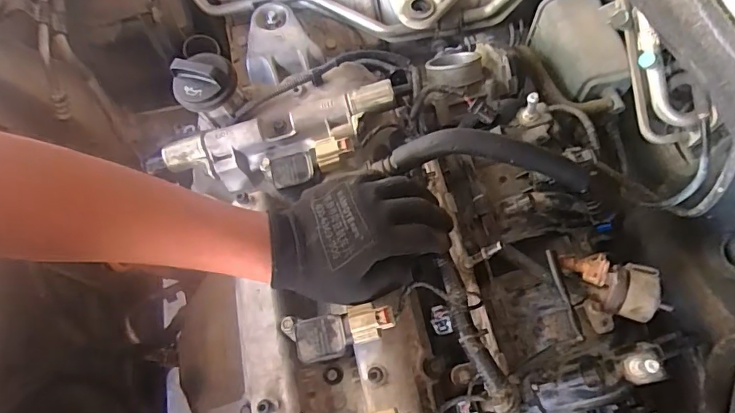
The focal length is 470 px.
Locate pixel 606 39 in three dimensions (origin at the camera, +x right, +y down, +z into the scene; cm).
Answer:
(28.4, -19.9, 55.8)

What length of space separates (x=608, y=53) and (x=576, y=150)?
16.0 centimetres

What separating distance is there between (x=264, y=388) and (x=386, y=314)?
0.410 ft

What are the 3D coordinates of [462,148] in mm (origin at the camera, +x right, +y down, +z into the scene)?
(81, -49, 399)

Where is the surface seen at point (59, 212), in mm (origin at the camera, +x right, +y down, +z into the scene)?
(-188, 4, 286)

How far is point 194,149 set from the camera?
471 millimetres

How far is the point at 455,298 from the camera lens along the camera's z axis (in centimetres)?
39.0

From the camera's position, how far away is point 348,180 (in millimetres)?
392

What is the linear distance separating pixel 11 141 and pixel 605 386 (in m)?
0.47

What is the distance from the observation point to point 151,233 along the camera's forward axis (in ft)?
1.05

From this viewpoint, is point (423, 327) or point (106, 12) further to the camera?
point (106, 12)

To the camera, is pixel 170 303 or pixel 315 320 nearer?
pixel 315 320

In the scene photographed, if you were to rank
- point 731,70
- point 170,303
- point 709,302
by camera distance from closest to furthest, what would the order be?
point 731,70, point 709,302, point 170,303

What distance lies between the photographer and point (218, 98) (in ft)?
1.50

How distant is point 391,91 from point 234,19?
14.98 inches

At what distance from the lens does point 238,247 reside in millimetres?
353

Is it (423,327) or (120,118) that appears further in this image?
(120,118)

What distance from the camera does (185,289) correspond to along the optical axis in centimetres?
78.8

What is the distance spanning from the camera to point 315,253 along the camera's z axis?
1.192 ft

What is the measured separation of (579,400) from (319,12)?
60.1 centimetres

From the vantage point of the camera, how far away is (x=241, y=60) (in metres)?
0.70

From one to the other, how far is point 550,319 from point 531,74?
29.8 cm

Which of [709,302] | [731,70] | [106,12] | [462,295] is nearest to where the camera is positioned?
[731,70]
